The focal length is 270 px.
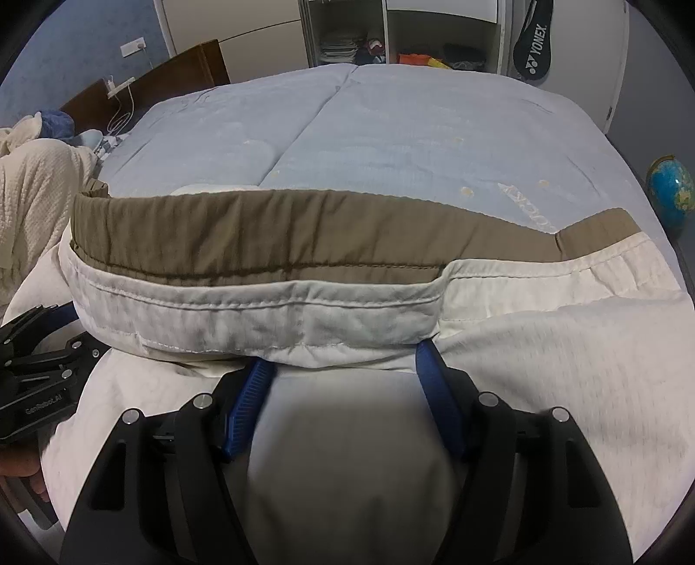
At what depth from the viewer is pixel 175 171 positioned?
0.298 m

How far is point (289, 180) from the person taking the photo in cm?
26.3

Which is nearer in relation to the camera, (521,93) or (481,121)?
(481,121)

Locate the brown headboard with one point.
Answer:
[174, 74]

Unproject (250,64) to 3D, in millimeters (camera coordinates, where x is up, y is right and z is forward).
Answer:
(1103, -485, 951)

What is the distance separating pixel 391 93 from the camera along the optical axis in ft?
1.214

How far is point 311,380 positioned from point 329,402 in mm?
13

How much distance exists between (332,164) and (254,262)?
0.206 meters

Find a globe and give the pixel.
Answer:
(669,191)

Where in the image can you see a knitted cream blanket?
(31, 183)

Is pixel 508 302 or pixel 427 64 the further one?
pixel 427 64

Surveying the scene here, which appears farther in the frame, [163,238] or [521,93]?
[521,93]

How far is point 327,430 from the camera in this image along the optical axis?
98mm

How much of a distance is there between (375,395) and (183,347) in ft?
0.283

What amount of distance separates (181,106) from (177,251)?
88.0 centimetres

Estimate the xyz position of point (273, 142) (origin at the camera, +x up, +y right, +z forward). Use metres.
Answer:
(0.184, -0.096, 0.308)

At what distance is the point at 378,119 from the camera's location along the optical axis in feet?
1.030

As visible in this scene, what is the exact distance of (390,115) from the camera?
31.7cm

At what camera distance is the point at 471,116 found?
11.56 inches

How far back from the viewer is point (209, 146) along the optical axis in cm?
32.5
